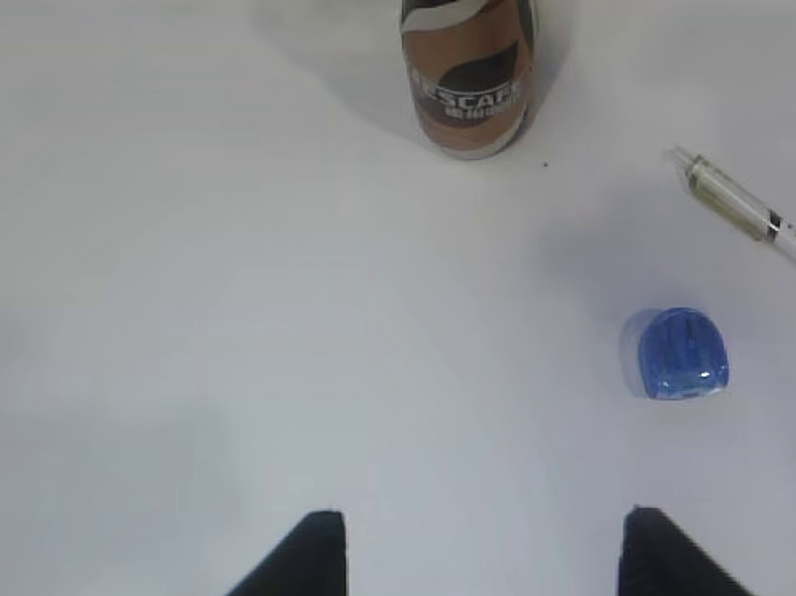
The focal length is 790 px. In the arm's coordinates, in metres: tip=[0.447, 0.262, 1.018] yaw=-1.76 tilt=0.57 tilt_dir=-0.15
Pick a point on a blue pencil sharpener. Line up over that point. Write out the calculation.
Blue pencil sharpener: at (683, 356)
Where the gripper would land: (490, 534)
Error right in the image ≈ 0.086 m
Error up in the image ≈ 0.080 m
Image right, in the arm's axes = (cos(yaw), sin(yaw)) = (cos(-1.76), sin(-1.76)) = (-0.188, -0.982)
Image up, in the arm's axes = (-sin(yaw), cos(yaw)) = (0.982, -0.188)
Move = error right · image right + error up · image up = 0.086 · (-0.188, -0.982) + 0.080 · (0.982, -0.188) = (0.062, -0.099) m
Target = tip + move = (0.447, 0.262) + (0.062, -0.099) = (0.509, 0.163) m
Distance to move = √(0.062² + (-0.099)²) = 0.117 m
Lined up already (within 0.02 m)? 0.117 ≥ 0.02, so no
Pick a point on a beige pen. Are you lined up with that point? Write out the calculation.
Beige pen: at (711, 185)
Where the gripper would land: (490, 534)
Error right in the image ≈ 0.105 m
Error up in the image ≈ 0.165 m
Image right, in the arm's axes = (cos(yaw), sin(yaw)) = (cos(-1.76), sin(-1.76)) = (-0.188, -0.982)
Image up, in the arm's axes = (-sin(yaw), cos(yaw)) = (0.982, -0.188)
Move = error right · image right + error up · image up = 0.105 · (-0.188, -0.982) + 0.165 · (0.982, -0.188) = (0.142, -0.134) m
Target = tip + move = (0.447, 0.262) + (0.142, -0.134) = (0.589, 0.128) m
Distance to move = √(0.142² + (-0.134)²) = 0.195 m
Lined up (within 0.02 m)? 0.195 ≥ 0.02, so no
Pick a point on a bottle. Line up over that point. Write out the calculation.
Bottle: at (470, 48)
Where the gripper would land: (490, 534)
Error right in the image ≈ -0.008 m
Error up in the image ≈ 0.185 m
Image right, in the arm's axes = (cos(yaw), sin(yaw)) = (cos(-1.76), sin(-1.76)) = (-0.188, -0.982)
Image up, in the arm's axes = (-sin(yaw), cos(yaw)) = (0.982, -0.188)
Move = error right · image right + error up · image up = -0.008 · (-0.188, -0.982) + 0.185 · (0.982, -0.188) = (0.183, -0.027) m
Target = tip + move = (0.447, 0.262) + (0.183, -0.027) = (0.630, 0.235) m
Distance to move = √(0.183² + (-0.027)²) = 0.185 m
Lined up already (within 0.02 m)? 0.185 ≥ 0.02, so no
